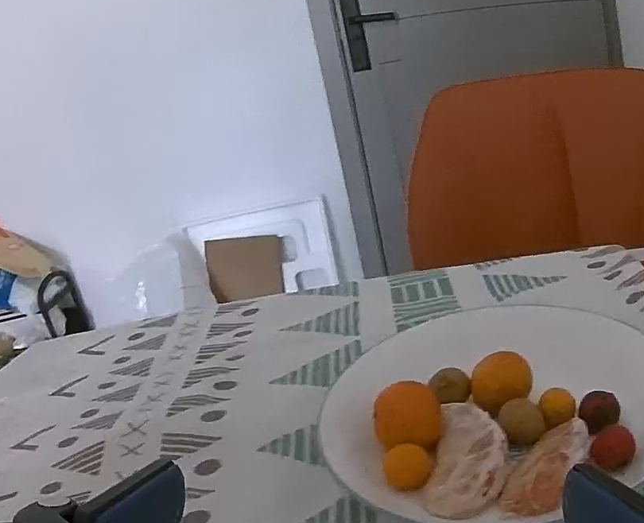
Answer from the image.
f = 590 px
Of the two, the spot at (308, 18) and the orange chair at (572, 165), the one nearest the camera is the orange chair at (572, 165).
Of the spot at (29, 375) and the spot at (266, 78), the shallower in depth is the spot at (29, 375).
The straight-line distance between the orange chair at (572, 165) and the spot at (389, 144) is 0.98 meters.
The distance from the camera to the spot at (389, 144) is 1.72 meters.
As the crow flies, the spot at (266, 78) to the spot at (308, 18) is 0.22 meters.
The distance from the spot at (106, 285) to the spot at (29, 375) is 1.47 meters.
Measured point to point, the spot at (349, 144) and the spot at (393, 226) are 0.28 meters apart.
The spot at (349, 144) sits 1.74 meters from the camera.
